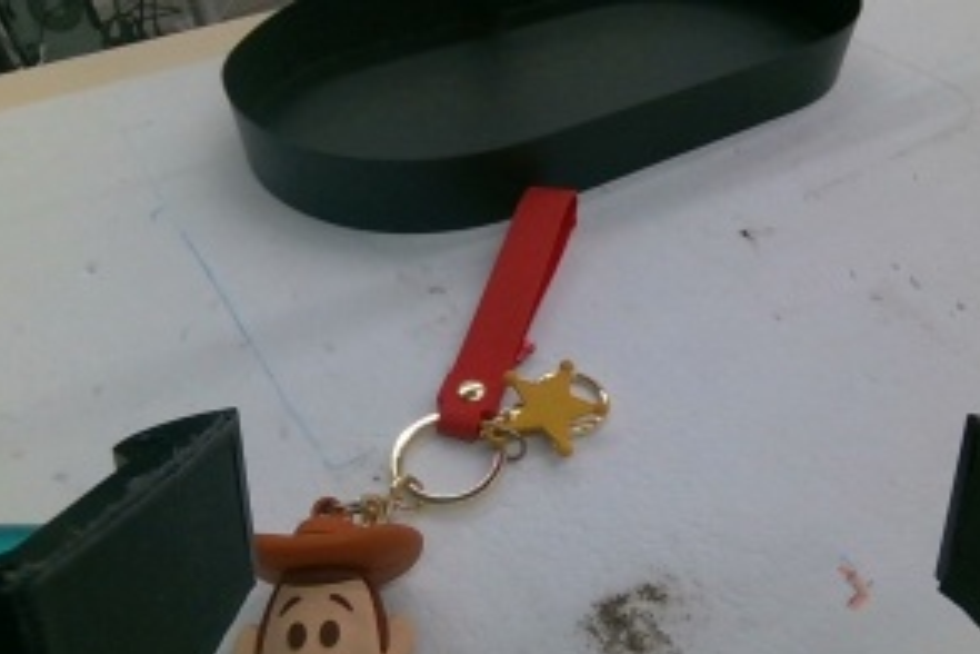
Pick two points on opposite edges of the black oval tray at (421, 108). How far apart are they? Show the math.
Physical span ~ 22.7 cm
Edge pixels: (238, 115), (778, 115)
Apparent span = 778 - 238 = 540 px
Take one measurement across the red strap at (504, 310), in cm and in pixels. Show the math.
Physical span ~ 1.7 cm
Edge pixels: (481, 301), (530, 322)
Apparent span = sqrt((530 - 481)**2 + (322 - 301)**2) = 53 px
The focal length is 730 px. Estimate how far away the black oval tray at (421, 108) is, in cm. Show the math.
Distance from the camera = focal length * physical span / apparent span = 730 * 22.7 / 540 = 30.7 cm
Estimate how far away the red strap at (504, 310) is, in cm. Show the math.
Distance from the camera = focal length * physical span / apparent span = 730 * 1.7 / 53 = 23.4 cm
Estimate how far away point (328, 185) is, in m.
0.252
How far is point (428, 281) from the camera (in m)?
0.246
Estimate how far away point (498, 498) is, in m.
0.191
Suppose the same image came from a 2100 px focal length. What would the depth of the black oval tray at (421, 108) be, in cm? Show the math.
Distance from the camera = focal length * physical span / apparent span = 2100 * 22.7 / 540 = 88.3 cm
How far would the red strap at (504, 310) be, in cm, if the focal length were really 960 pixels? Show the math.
Distance from the camera = focal length * physical span / apparent span = 960 * 1.7 / 53 = 30.8 cm
